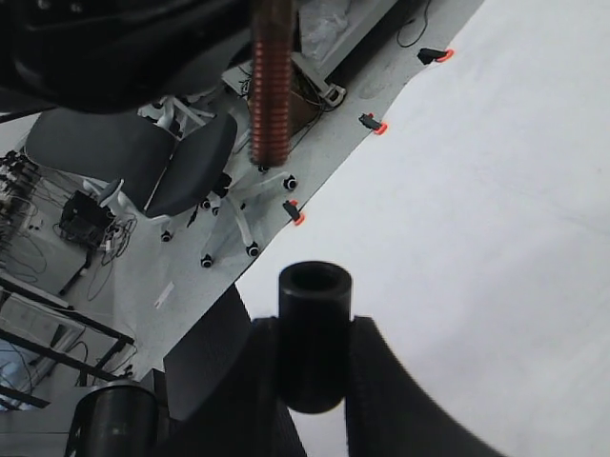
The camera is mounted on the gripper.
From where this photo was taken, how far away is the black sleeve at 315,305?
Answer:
4.0 inches
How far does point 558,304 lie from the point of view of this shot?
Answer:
13.5 inches
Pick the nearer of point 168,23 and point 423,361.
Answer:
Point 168,23
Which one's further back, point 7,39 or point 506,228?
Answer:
Point 506,228
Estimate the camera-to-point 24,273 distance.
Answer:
135.2 inches
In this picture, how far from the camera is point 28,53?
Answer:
3.7 inches
